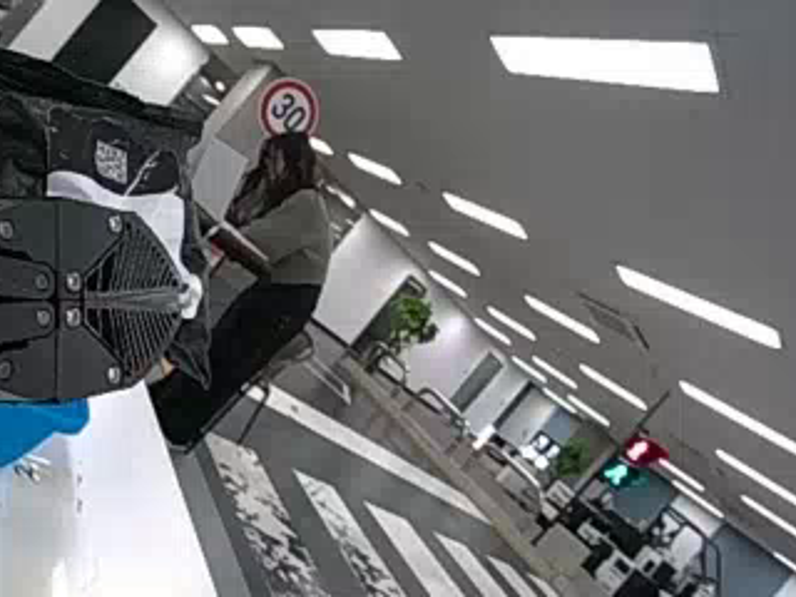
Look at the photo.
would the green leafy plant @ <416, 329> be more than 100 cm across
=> Nope.
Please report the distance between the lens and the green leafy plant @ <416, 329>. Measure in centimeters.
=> 701.9 cm.
